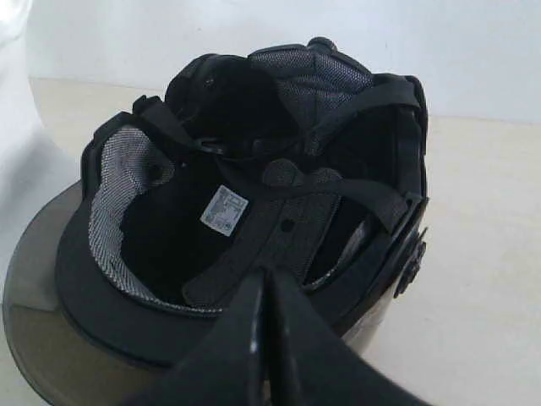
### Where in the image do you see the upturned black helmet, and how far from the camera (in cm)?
(229, 211), 38 centimeters

